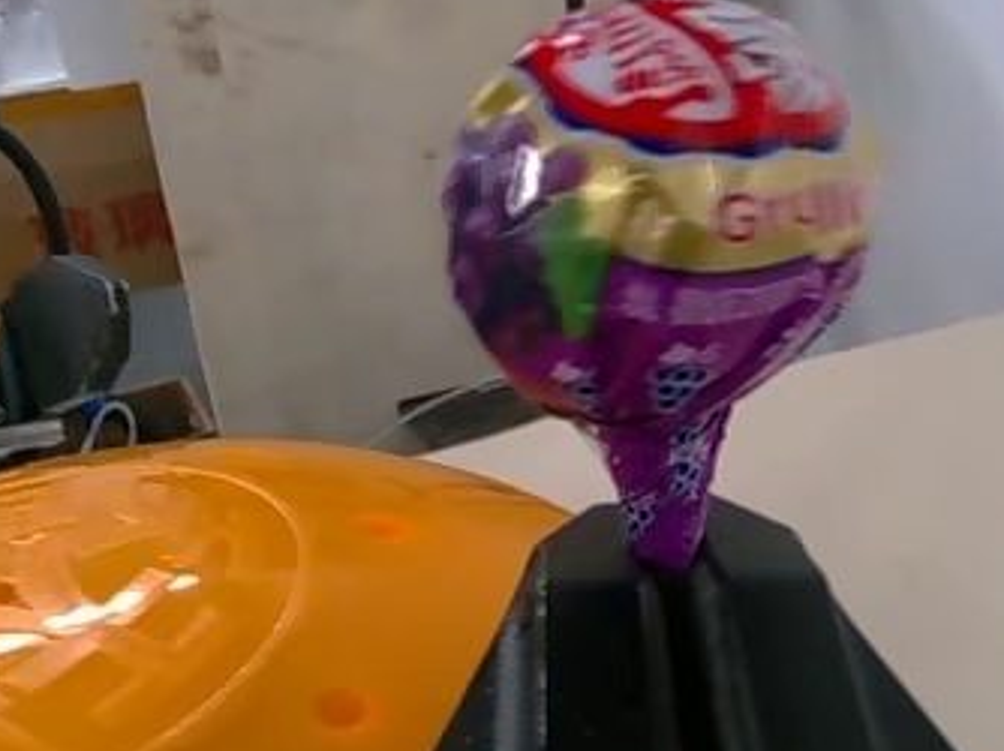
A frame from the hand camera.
width across the purple-wrapped lollipop: 3 cm
